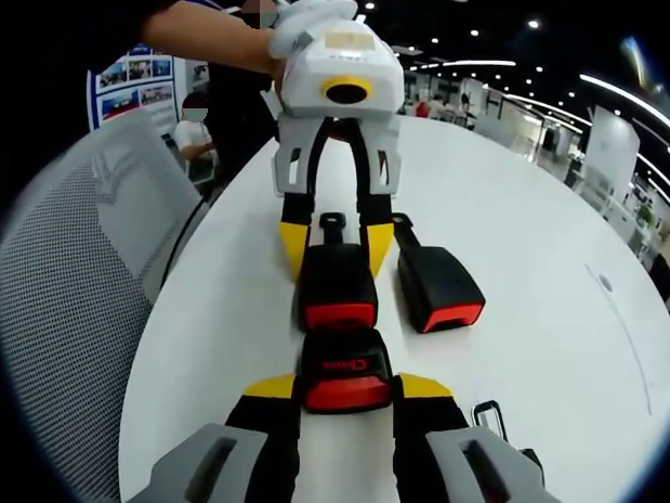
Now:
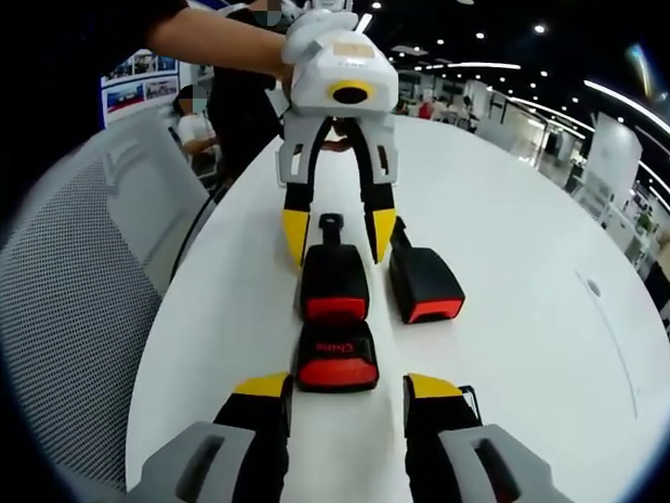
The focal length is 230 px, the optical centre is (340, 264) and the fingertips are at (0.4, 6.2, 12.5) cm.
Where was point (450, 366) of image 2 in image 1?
[469, 378]
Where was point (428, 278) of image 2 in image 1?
[443, 280]
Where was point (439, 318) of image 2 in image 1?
[457, 325]
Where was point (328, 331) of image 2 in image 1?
[333, 341]
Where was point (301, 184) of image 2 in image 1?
[300, 194]
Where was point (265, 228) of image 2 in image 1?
[263, 230]
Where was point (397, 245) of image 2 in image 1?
[405, 246]
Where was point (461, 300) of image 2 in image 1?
[481, 305]
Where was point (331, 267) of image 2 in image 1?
[333, 269]
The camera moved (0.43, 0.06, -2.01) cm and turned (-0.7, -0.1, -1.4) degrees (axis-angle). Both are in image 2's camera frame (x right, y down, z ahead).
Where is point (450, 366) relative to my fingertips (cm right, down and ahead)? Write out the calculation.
In image 1: (469, 378)
Lens distortion: too large to triangulate
Depth ≈ 15.0 cm
Right of the camera ≈ 8.5 cm
Down from the camera ≈ 7.8 cm
Offset = (right, down, depth) − fingertips = (8.5, 7.8, 15.0) − (0.4, 6.2, 12.5) = (8.1, 1.6, 2.5) cm
If I closed now, would that point be between the fingertips? no
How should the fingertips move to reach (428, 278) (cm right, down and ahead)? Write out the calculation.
In image 1: (443, 280)
Lens distortion: too large to triangulate
Depth ≈ 17.4 cm
Right of the camera ≈ 7.0 cm
Down from the camera ≈ 1.1 cm
Offset = (right, down, depth) − fingertips = (7.0, 1.1, 17.4) − (0.4, 6.2, 12.5) = (6.6, -5.1, 4.9) cm
If I closed now, would that point be between the fingertips? no
